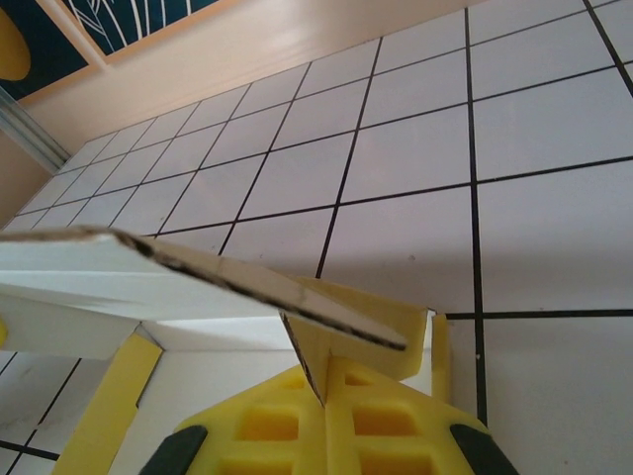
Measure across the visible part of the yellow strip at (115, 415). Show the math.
True size ≈ 2.9 cm
Edges: (90, 402), (130, 423)
Size in the image = √((130 - 90)² + (423 - 402)²) = 45 px
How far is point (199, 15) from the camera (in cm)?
51.8
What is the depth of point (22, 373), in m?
0.33
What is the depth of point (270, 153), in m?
0.41
